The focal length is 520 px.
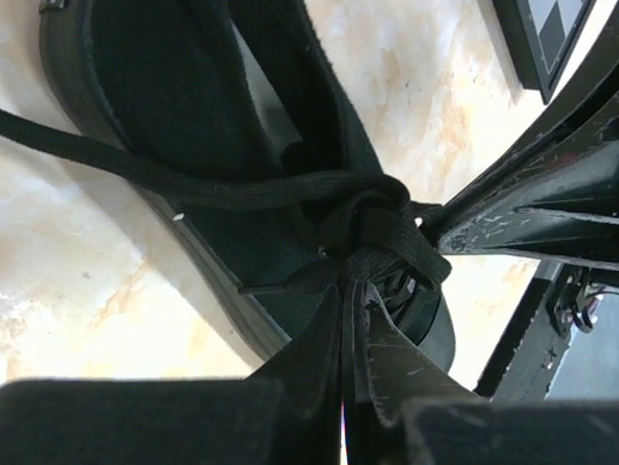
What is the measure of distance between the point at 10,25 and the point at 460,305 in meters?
0.319

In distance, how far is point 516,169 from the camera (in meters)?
0.192

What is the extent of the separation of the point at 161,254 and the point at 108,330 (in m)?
0.032

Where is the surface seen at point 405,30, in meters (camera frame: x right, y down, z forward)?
(0.051, -0.106, 0.268)

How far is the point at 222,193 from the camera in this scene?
0.155m

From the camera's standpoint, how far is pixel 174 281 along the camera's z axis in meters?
0.203

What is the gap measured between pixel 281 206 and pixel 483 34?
0.730 feet

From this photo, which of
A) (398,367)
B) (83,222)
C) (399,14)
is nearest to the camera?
(398,367)

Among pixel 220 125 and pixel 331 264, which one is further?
pixel 331 264

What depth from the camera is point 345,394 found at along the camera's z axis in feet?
0.274

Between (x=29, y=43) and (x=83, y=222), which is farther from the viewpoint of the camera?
(x=83, y=222)

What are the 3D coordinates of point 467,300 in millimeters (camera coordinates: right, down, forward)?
(119, 51, 381)

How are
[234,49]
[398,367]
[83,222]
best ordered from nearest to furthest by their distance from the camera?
[398,367] < [234,49] < [83,222]

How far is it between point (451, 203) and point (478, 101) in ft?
0.510

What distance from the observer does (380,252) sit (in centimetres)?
16.8

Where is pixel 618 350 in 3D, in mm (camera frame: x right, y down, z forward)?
(474, 181, 754)

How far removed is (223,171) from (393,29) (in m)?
0.152

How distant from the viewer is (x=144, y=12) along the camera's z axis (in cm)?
12.7

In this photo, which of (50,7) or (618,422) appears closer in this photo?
(618,422)

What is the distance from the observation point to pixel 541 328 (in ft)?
1.638

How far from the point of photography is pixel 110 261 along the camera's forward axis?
0.602 feet

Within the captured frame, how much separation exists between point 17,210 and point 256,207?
7.1 cm

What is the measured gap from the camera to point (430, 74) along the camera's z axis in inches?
11.50
